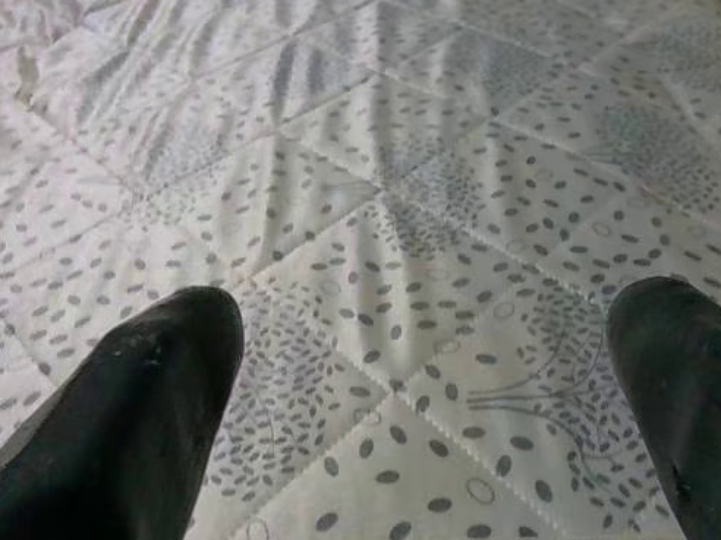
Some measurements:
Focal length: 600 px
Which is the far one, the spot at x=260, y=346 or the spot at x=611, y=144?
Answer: The spot at x=611, y=144
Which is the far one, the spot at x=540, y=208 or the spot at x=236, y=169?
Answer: The spot at x=236, y=169
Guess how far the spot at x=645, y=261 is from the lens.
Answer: 0.288 m
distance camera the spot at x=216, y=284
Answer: 0.302 m
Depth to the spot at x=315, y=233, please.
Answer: 0.321 m
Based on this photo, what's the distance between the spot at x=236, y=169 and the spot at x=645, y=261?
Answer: 0.237 m
